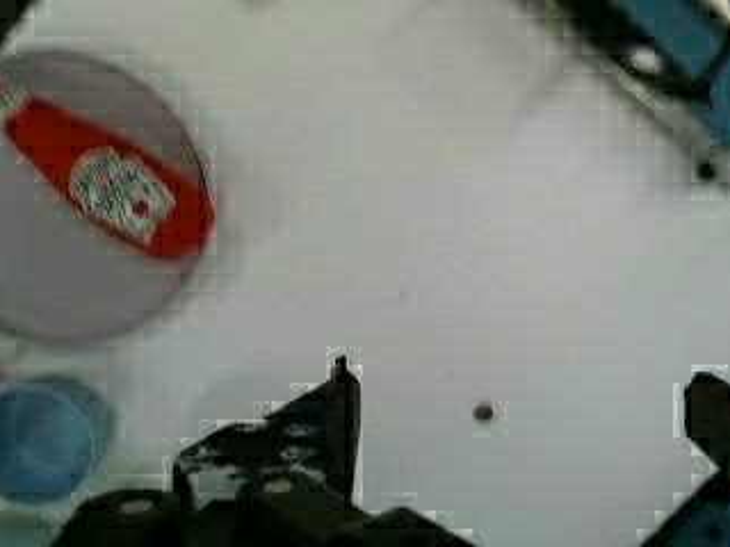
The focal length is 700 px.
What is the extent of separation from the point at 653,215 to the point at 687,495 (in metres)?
0.234

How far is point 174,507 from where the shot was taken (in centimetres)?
9.9

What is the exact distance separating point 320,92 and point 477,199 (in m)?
0.162

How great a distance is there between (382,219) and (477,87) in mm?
142

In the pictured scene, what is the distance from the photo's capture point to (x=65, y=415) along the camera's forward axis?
0.593 meters

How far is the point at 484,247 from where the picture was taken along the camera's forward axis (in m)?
0.600

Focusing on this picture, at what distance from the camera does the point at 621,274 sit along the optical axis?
59.6 cm

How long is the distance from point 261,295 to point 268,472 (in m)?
0.488

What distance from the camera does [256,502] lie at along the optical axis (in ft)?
0.331

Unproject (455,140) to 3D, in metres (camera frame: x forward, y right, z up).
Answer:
(0.607, 0.078, 0.115)

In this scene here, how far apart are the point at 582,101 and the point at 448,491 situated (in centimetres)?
35.2

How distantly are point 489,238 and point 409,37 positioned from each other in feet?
0.613

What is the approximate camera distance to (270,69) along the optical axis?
1.957 feet

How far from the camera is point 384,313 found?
596mm

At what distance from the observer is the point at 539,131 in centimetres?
61.2

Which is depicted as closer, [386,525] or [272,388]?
[386,525]

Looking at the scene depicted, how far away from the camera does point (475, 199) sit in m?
0.605

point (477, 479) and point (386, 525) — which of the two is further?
point (477, 479)

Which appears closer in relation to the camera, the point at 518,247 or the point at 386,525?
the point at 386,525

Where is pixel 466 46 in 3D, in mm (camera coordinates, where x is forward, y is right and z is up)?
(610, 88, 196)

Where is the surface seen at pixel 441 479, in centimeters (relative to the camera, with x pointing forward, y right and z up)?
(58.8, 6.4, -17.2)
